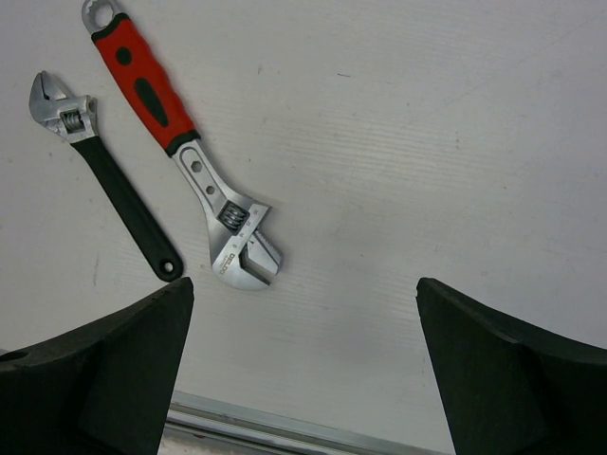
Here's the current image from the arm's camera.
Moving left or right — which one takes the gripper away from the red-handled wrench at x=243, y=256?
(1) right
(2) left
1
Moving right, would the black-handled wrench at x=66, y=114 be retreating from the gripper?
(1) Yes
(2) No
2
Which way does the red-handled wrench at x=243, y=256 have to go in the picture to reach the black-handled wrench at x=66, y=114? Up or down?
(1) up
(2) down
1
